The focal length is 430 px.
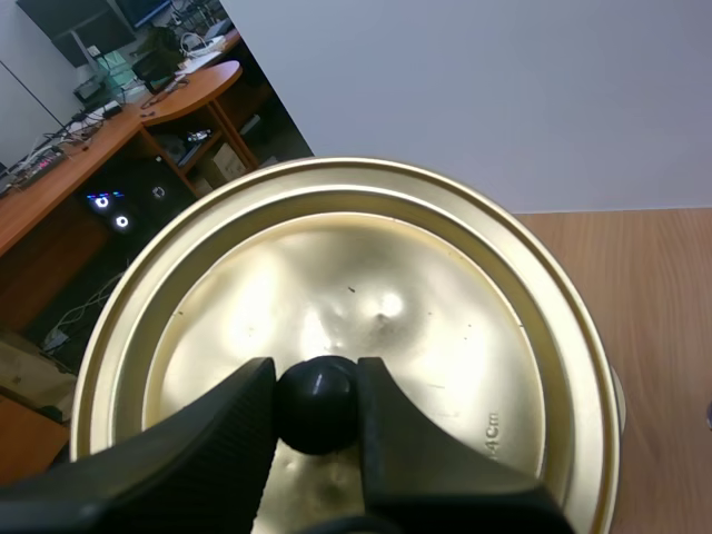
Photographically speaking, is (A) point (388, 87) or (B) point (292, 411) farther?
(A) point (388, 87)

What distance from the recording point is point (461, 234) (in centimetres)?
14.3

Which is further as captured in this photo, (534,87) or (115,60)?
(115,60)

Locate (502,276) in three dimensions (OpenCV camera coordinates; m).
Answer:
(0.044, 0.003, 0.139)

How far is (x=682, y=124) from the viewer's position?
432 mm

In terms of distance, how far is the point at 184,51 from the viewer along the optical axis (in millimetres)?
2426

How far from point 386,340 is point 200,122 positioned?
2387mm

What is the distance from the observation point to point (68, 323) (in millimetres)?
2256

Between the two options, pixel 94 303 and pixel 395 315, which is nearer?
pixel 395 315

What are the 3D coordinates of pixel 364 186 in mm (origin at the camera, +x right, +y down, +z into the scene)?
(0, -27, 146)

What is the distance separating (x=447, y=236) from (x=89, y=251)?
8.311 feet

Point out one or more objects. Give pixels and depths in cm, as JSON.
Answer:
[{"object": "lid", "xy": [446, 334], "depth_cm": 14.1}]

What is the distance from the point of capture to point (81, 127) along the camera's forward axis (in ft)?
7.511

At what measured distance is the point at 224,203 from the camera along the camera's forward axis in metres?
0.152

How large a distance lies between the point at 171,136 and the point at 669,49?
2.135 meters

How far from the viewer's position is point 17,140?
2.327 m

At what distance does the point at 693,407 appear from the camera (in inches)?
14.39

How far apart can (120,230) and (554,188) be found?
213.0 cm
